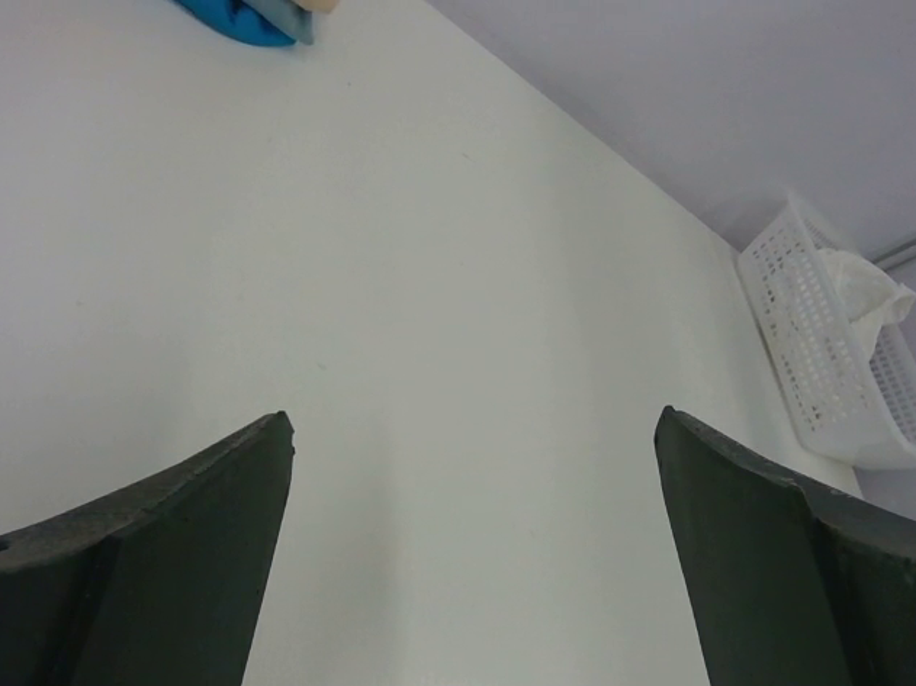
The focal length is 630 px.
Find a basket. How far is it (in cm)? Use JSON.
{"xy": [864, 414], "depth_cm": 65.1}
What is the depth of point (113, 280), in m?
0.263
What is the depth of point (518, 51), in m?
0.631
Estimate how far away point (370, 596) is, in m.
0.280
